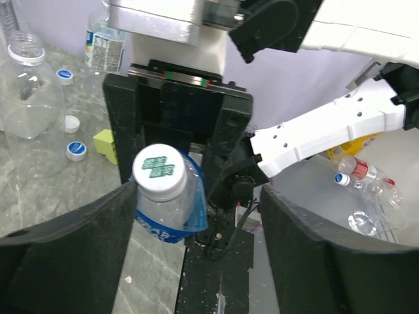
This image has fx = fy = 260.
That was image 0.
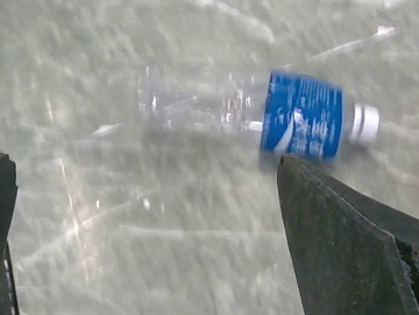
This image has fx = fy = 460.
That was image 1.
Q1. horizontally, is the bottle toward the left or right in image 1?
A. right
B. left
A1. A

